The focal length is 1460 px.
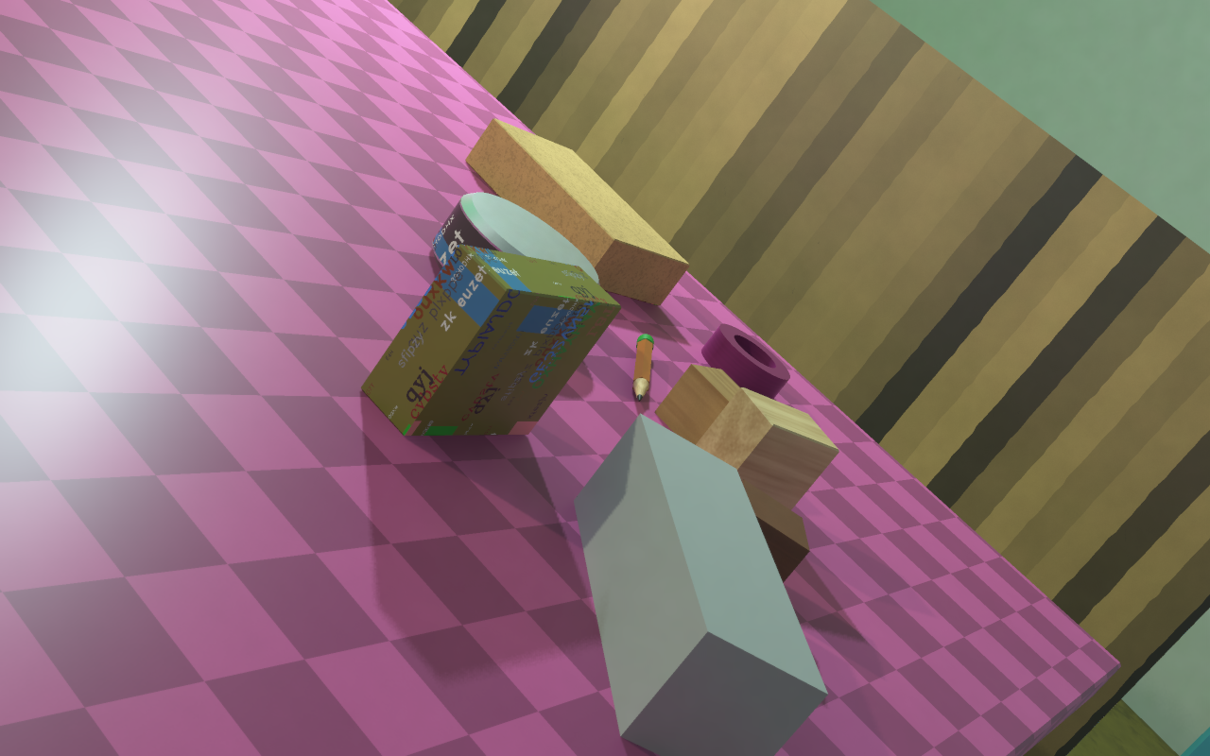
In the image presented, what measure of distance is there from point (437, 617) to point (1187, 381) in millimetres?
843

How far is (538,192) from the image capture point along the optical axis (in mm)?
883

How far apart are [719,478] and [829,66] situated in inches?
30.94

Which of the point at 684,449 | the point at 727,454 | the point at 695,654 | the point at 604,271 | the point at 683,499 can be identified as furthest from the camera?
the point at 604,271

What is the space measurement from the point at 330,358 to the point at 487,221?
171 mm

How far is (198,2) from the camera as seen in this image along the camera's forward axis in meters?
0.848

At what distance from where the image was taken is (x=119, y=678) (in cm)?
34.4

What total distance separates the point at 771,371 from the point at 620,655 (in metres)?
0.412

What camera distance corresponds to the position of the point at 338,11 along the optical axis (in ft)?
3.438

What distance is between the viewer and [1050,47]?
146.67 inches

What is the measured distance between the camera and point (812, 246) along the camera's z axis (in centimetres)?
128.0

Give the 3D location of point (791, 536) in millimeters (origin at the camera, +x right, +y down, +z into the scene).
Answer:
(79, 67, 614)

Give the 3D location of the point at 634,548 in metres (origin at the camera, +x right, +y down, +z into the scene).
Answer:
(0.011, 0.061, 0.520)

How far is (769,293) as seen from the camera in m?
1.298

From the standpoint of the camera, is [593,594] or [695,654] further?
[593,594]

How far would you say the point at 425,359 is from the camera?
53.8 cm

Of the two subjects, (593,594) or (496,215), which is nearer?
(593,594)
